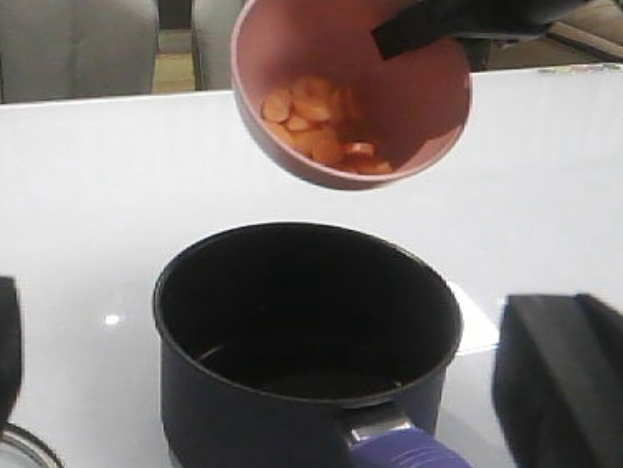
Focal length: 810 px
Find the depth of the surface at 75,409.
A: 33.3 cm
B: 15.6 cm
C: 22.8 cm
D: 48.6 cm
D
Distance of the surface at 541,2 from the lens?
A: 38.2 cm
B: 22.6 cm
A
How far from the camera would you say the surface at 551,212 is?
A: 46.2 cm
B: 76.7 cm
B
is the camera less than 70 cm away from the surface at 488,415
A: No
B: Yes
B
